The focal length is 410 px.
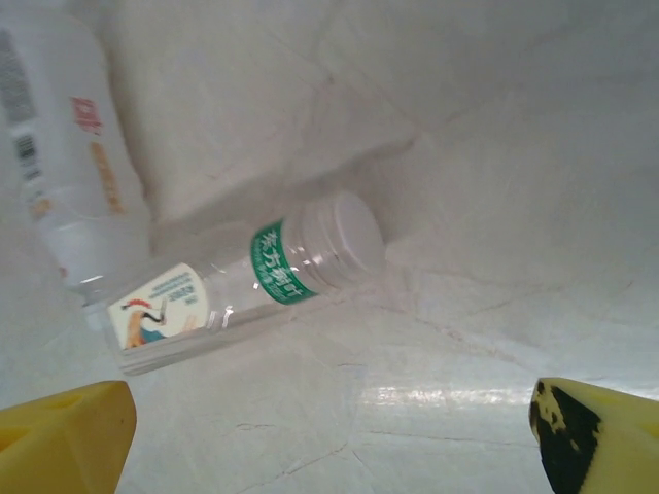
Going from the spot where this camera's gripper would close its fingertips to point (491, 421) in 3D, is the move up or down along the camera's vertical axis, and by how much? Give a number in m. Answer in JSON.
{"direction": "down", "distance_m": 0.044}

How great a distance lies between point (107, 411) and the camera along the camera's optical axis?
0.274 ft

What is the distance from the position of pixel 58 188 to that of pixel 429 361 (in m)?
0.228

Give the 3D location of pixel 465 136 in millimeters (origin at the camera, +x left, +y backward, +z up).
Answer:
(-61, -174, 48)

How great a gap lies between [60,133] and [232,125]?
0.102 metres

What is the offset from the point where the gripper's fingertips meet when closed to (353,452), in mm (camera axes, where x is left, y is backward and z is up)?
(-15, -130, -78)

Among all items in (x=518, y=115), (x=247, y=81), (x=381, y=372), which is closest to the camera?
(x=518, y=115)

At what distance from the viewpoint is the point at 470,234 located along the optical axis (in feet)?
0.585

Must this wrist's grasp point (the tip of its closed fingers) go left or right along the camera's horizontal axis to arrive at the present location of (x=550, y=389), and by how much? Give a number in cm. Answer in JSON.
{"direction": "right", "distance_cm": 4.6}

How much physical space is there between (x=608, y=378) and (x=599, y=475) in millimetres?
108

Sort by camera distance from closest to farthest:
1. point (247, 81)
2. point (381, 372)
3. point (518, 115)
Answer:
1. point (518, 115)
2. point (381, 372)
3. point (247, 81)

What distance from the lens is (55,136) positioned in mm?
236

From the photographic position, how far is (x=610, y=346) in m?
0.156

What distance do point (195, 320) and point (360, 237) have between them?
0.287 feet

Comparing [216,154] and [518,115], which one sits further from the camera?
[216,154]

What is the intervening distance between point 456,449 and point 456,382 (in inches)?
1.34

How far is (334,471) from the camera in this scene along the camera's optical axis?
232 mm

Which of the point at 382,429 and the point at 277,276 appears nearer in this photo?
the point at 277,276

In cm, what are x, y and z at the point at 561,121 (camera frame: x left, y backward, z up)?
(-9.2, -15.5, 4.9)

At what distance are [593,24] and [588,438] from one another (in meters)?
0.147

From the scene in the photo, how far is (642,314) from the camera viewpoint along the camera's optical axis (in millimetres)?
150

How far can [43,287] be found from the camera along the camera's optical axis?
379mm

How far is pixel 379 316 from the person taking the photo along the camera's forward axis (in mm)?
205

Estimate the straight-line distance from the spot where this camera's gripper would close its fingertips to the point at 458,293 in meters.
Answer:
0.109

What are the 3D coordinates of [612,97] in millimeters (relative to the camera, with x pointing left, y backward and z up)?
(-105, -147, 55)

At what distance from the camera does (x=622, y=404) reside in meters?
0.074

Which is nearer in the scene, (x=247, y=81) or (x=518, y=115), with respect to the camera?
(x=518, y=115)
